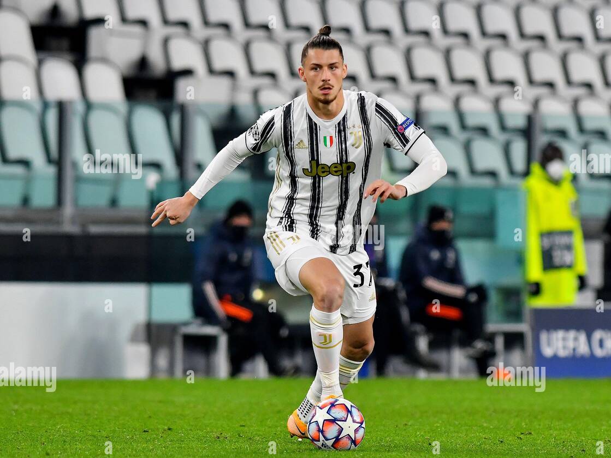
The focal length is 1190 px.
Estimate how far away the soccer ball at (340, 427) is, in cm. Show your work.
Edge pixels: (307, 424), (365, 424)
Actual size ≈ 27.3 cm
Size in pixels = 365 - 307 = 58 px
Distance = focal length · actual size / size in pixels = 1190 · 27.3 / 58 = 560.1 cm
